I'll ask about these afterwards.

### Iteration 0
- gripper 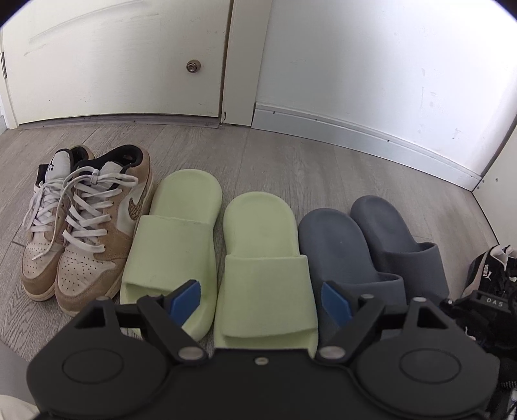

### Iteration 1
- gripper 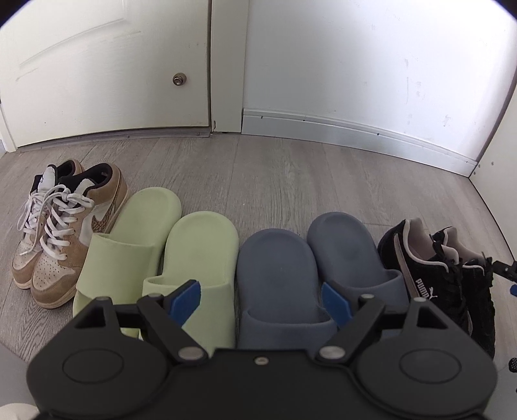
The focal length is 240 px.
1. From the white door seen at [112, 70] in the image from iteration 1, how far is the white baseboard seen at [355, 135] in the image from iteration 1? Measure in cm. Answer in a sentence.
The white door seen at [112, 70] in the image from iteration 1 and the white baseboard seen at [355, 135] in the image from iteration 1 are 59.7cm apart.
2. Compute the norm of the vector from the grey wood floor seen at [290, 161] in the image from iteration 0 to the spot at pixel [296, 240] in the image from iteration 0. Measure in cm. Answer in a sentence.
From the grey wood floor seen at [290, 161] in the image from iteration 0 to the spot at pixel [296, 240] in the image from iteration 0 it is 20.5cm.
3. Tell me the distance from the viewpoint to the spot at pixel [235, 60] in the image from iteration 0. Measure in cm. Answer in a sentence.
The depth of the spot at pixel [235, 60] in the image from iteration 0 is 39.3cm.
